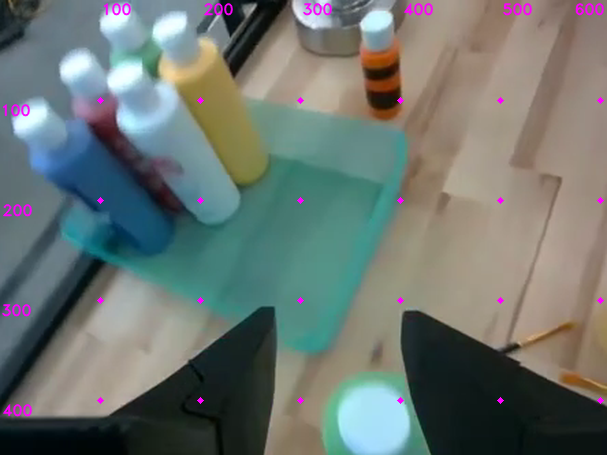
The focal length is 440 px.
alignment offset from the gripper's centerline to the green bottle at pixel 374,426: Right by 0.02 m, then down by 0.06 m.
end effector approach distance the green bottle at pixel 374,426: 0.03 m.
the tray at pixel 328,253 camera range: 0.38 m.
